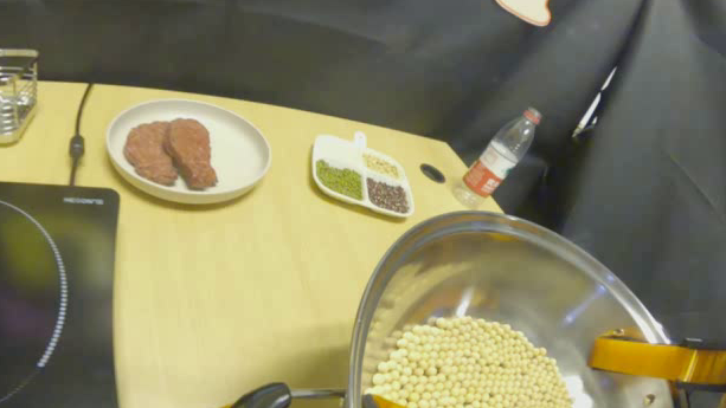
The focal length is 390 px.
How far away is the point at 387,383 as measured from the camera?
0.664 feet

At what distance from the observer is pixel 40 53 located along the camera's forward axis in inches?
16.64

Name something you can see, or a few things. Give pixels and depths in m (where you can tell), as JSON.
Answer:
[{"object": "water bottle", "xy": [494, 161]}, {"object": "wire basket", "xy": [0, 97]}, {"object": "wooden table", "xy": [227, 284], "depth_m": 0.358}, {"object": "plate", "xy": [239, 148], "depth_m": 0.538}, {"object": "steel pot", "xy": [513, 297], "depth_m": 0.292}]

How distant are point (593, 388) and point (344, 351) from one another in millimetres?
251

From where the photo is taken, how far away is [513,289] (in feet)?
0.958

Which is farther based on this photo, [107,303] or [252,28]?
[252,28]

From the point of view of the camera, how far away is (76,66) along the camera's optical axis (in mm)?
484

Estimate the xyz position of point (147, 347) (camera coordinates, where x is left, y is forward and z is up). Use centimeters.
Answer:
(18.0, 26.2, -13.8)

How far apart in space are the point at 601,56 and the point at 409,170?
28.17 inches

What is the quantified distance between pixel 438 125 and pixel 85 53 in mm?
837

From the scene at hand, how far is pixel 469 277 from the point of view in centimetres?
27.7

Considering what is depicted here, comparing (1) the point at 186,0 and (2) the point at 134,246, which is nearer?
(2) the point at 134,246

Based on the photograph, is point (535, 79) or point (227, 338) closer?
point (227, 338)

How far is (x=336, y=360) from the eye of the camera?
1.133ft

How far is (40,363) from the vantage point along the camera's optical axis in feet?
0.530

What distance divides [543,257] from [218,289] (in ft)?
0.998

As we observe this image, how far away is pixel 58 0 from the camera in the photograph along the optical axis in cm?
37.1

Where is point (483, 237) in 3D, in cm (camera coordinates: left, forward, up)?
(-8.9, 26.8, -2.7)
